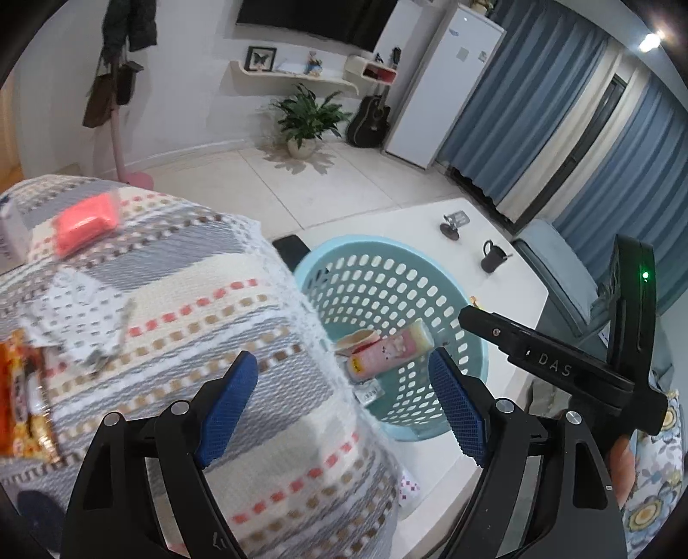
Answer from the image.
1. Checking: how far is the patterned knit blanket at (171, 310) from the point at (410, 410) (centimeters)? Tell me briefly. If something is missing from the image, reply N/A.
~34.6 cm
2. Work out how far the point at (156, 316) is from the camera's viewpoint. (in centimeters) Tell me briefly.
13.7 cm or so.
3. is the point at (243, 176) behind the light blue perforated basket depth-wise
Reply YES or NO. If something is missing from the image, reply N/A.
YES
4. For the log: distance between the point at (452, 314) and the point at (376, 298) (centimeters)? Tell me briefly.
Around 13.2 cm, point to point.
